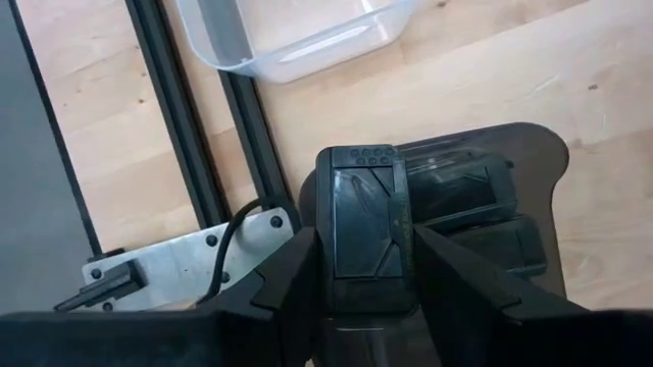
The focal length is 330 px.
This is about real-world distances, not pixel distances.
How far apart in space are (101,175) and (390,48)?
0.267 metres

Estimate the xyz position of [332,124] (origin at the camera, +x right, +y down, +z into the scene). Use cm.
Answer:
(0.2, -4.8, 25.5)

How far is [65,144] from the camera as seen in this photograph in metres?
0.292

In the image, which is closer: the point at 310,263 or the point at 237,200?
the point at 310,263

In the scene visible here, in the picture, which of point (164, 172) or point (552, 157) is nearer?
point (552, 157)

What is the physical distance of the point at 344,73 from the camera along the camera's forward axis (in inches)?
9.82

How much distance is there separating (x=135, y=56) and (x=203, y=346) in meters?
0.307

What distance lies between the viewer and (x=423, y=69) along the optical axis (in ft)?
0.788

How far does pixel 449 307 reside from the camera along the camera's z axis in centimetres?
7.6

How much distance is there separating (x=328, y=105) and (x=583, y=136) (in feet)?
0.597

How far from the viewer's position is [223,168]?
10.64 inches

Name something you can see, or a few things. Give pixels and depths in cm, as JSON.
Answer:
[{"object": "dark tin", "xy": [363, 220], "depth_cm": 10.3}]

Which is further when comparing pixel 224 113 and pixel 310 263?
pixel 224 113

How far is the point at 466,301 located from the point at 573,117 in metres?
0.225

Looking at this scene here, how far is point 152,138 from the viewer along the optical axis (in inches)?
10.91

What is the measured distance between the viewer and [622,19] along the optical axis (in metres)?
0.218

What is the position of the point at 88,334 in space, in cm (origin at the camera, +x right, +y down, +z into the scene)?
(-2.6, 1.6, 3.5)

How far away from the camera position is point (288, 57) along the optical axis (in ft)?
0.666
